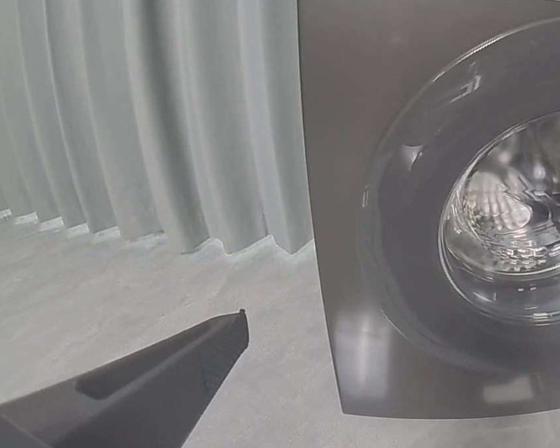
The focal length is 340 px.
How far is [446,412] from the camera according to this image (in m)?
0.564

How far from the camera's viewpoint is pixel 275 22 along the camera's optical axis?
2.536 ft

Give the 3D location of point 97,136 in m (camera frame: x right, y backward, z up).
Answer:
(-0.600, -1.091, 0.248)

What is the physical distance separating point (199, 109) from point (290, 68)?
0.902 ft

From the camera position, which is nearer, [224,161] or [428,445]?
[428,445]

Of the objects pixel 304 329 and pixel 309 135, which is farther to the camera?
pixel 304 329

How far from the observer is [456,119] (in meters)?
0.271

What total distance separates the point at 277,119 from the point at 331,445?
0.749 metres

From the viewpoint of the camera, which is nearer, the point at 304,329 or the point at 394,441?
the point at 394,441

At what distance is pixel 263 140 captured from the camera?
0.956 meters

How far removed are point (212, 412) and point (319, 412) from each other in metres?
0.217

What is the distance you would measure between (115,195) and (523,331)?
3.988 ft

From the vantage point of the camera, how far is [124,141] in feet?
3.669

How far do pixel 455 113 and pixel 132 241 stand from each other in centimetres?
125.6

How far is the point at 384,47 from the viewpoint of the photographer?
0.911 feet

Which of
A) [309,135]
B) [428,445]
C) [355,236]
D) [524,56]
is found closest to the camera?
[524,56]

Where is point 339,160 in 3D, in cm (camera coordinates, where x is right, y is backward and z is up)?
(6.1, -35.7, 6.6)

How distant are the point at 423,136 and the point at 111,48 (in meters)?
1.044

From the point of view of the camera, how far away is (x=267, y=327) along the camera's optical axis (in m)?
0.894

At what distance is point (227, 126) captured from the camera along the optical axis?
975mm

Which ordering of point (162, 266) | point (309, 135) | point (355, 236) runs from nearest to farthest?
point (309, 135) < point (355, 236) < point (162, 266)

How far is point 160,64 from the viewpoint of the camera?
0.924 metres

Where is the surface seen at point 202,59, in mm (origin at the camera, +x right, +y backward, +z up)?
(-225, -868, 416)
